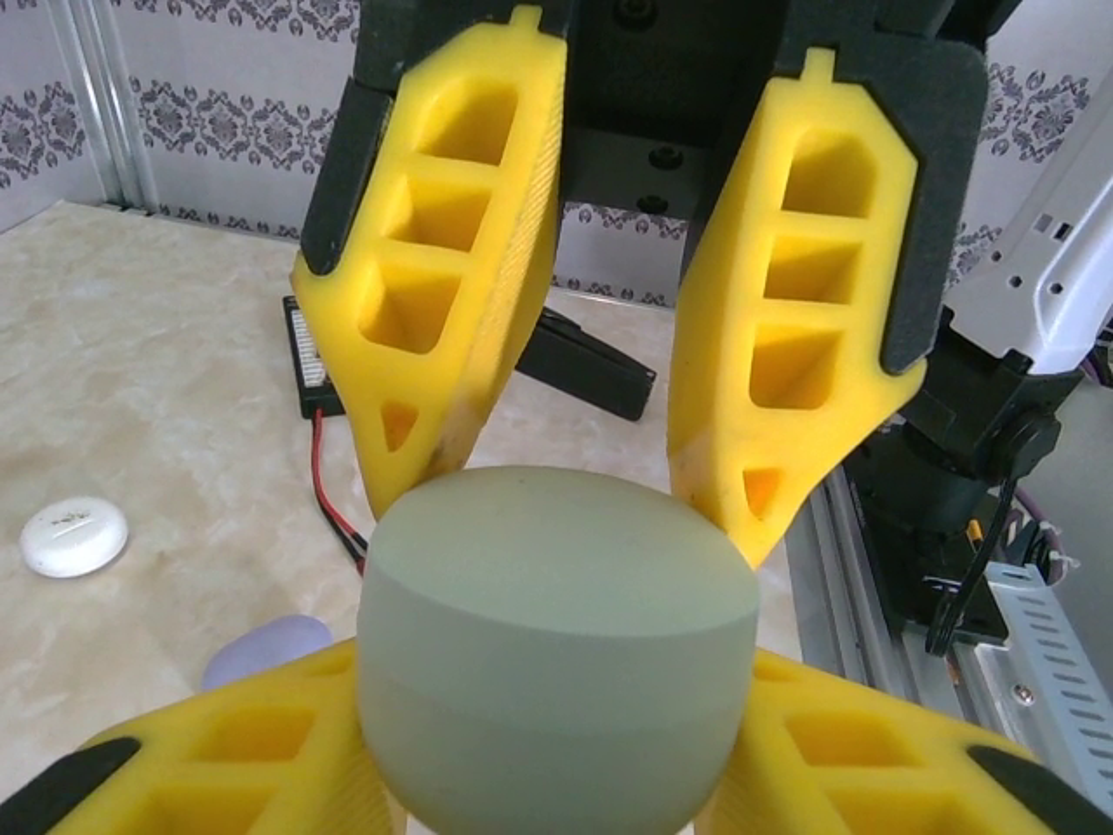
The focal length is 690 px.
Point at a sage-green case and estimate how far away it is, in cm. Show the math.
Position in the image: (557, 573)
Edges: (357, 650), (753, 650)
Span in the image = 753 - 357 = 396 px
Actual span ≈ 3.7 cm
Depth = focal length · actual span / span in the image = 690 · 3.7 / 396 = 6.4 cm
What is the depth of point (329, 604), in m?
0.368
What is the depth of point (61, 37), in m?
0.643
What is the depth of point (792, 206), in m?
0.092
